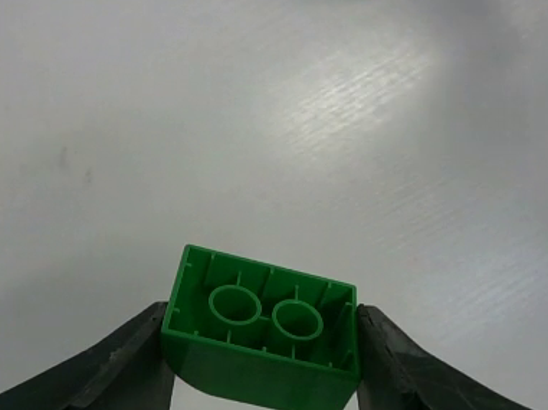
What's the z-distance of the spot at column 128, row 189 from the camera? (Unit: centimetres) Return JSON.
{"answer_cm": 31.1}
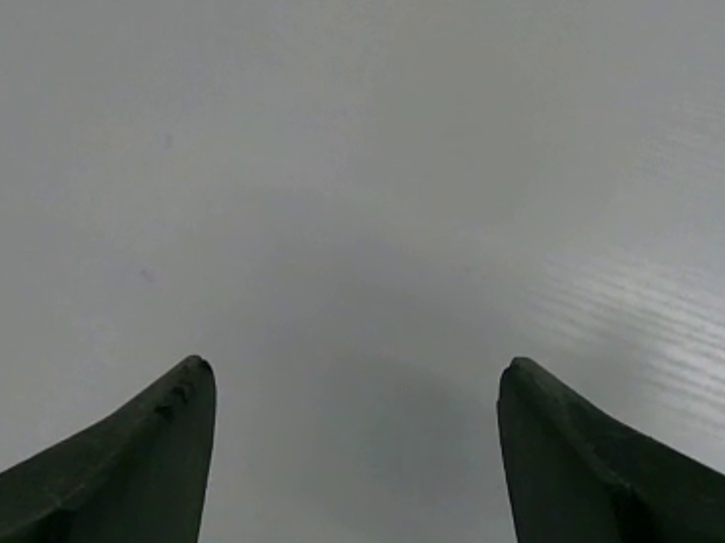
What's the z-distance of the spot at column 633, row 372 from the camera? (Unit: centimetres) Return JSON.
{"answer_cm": 31.0}
